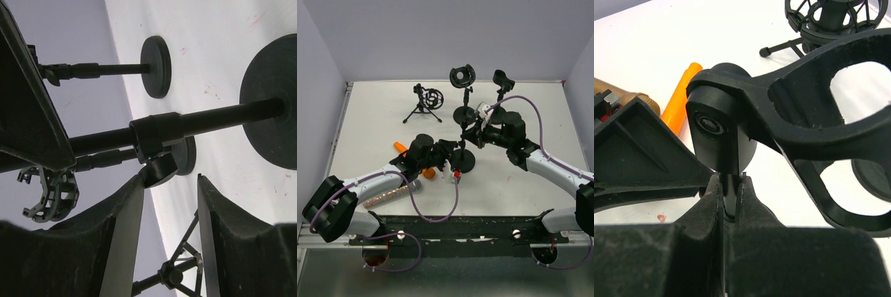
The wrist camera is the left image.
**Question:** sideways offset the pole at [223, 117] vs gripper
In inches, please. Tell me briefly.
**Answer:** 1.4 inches right, roughly.

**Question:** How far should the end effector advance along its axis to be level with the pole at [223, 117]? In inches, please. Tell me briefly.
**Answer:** 1.8 inches along the approach axis.

